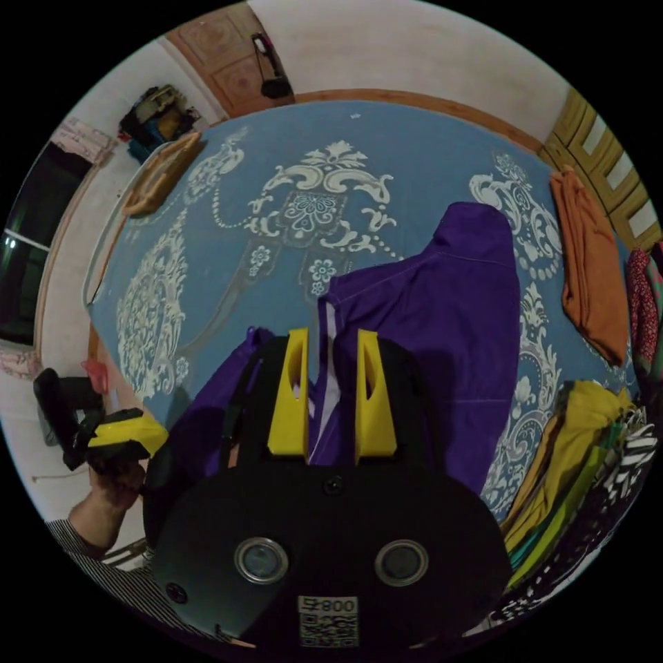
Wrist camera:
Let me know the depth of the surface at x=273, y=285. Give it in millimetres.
The camera is separated from the surface at x=273, y=285 by 252 mm.
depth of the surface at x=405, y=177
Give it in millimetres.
The distance from the camera to the surface at x=405, y=177 is 235 mm.
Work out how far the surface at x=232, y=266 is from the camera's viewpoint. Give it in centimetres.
From the lens, the surface at x=232, y=266 is about 27.2 cm away.
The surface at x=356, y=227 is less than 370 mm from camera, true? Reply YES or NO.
YES
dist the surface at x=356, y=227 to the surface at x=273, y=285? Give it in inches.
A straight line from the surface at x=356, y=227 to the surface at x=273, y=285 would be 5.5 in long.
